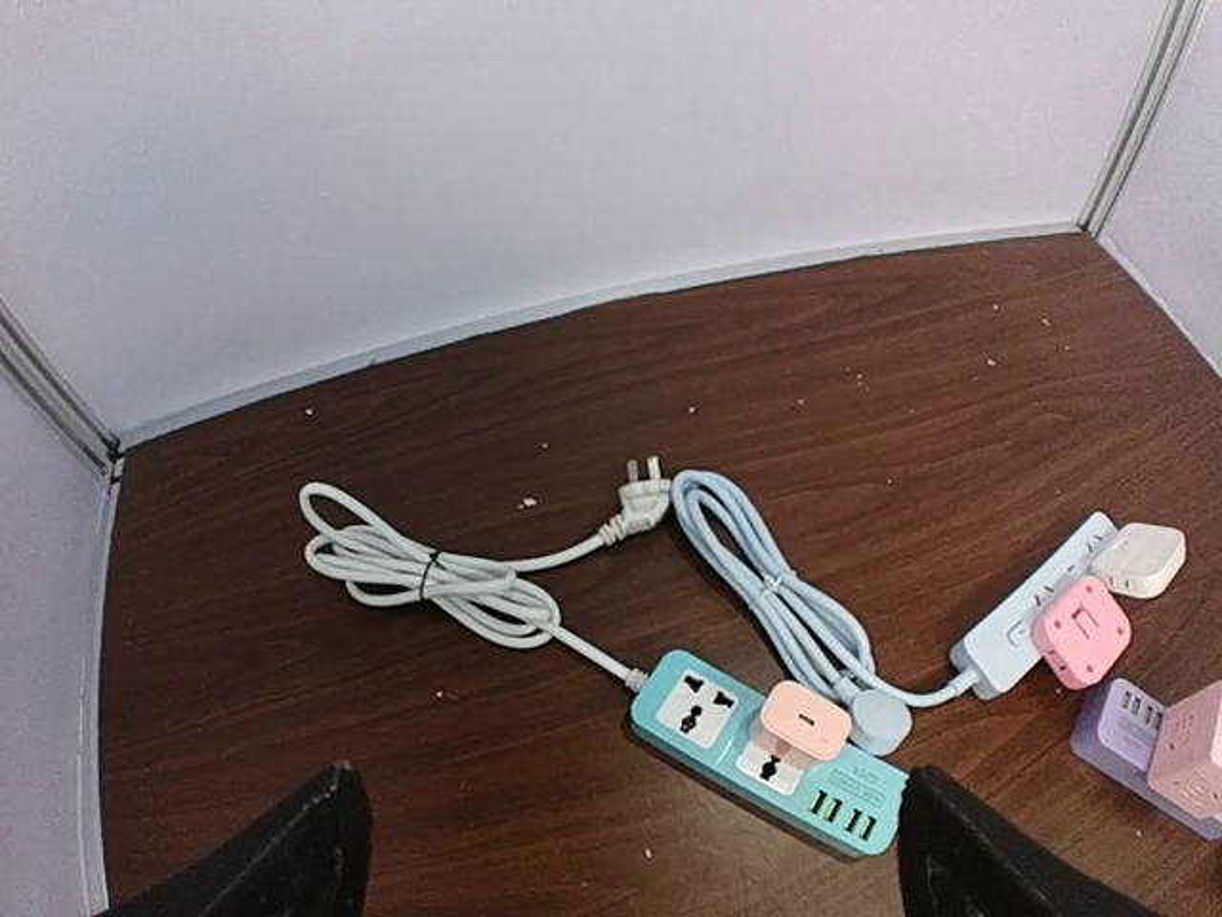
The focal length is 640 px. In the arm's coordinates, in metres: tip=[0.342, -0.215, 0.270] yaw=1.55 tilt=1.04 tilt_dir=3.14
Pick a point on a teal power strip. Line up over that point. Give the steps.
Teal power strip: at (692, 709)
Where the gripper would land: (643, 857)
Error right in the image ≈ 0.025 m
Error up in the image ≈ 0.077 m
Image right, in the arm's axes = (cos(yaw), sin(yaw)) = (cos(1.55), sin(1.55)) = (0.021, 1.000)
Image up, in the arm's axes = (-sin(yaw), cos(yaw)) = (-1.000, 0.021)
Move = error right · image right + error up · image up = 0.025 · (0.021, 1.000) + 0.077 · (-1.000, 0.021) = (-0.076, 0.027) m
New position = tip + move = (0.342, -0.215) + (-0.076, 0.027) = (0.266, -0.188) m
Distance to move = √((-0.076)² + 0.027²) = 0.081 m
Lined up before the move (within 0.02 m)? 0.081 ≥ 0.02, so no
